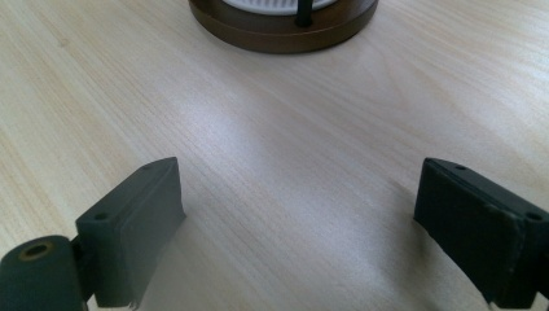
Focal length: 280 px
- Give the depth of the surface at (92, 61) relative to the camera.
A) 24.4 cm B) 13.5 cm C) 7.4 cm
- B)
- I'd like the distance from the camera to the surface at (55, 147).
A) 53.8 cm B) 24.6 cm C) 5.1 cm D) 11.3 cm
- D)
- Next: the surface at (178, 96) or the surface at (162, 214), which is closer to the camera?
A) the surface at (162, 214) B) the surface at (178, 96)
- A)
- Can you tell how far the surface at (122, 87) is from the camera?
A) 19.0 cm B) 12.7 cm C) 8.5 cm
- B)
